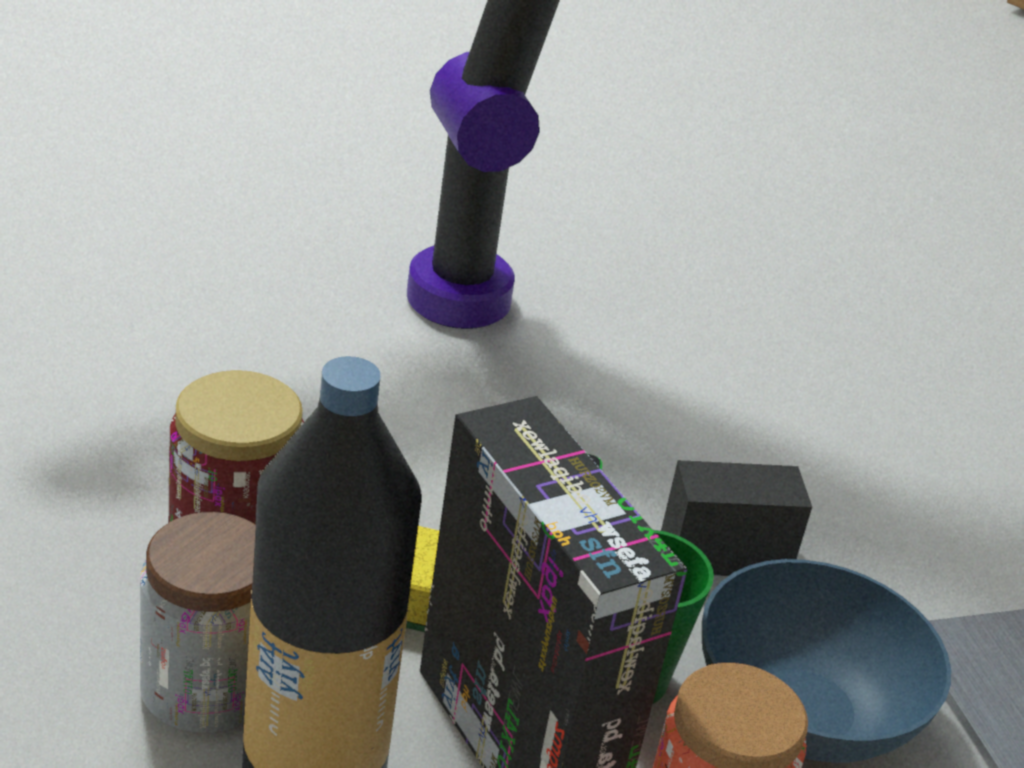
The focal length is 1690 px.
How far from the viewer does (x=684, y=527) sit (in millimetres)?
1214

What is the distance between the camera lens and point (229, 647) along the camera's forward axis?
101.4 centimetres

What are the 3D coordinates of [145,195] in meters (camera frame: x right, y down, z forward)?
(-0.341, -0.175, 1.572)

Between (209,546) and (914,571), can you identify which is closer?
(209,546)

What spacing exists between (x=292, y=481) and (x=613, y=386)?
0.59 meters

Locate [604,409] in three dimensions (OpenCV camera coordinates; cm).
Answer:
(7.6, 2.1, 139.4)

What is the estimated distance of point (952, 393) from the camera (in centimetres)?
148.1

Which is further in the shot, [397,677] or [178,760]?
[178,760]

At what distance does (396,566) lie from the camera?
0.90m

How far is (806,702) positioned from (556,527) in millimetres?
311

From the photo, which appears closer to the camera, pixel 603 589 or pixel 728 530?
pixel 603 589

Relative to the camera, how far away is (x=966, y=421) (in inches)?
57.04

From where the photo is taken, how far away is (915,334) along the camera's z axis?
1552 mm

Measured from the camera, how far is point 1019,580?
128.6cm

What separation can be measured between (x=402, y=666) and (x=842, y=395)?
0.52 m

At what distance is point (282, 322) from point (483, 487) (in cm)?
49.5

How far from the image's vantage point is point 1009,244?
171.5cm
